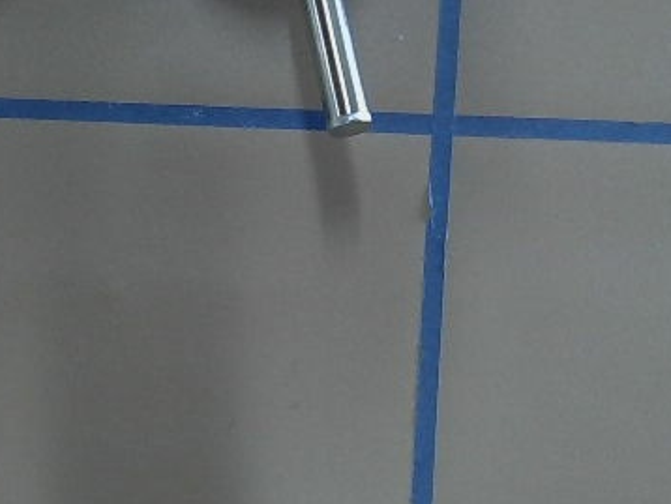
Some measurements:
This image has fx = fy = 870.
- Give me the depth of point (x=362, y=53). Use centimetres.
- About 42.6cm.
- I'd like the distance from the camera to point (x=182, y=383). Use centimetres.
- Maybe 41.2cm.
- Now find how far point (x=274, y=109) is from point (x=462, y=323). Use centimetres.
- About 13.6cm, straight-line.
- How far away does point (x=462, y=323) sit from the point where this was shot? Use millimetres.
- 418mm.
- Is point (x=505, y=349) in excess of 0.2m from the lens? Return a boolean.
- True
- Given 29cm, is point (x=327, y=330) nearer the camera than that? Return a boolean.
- False
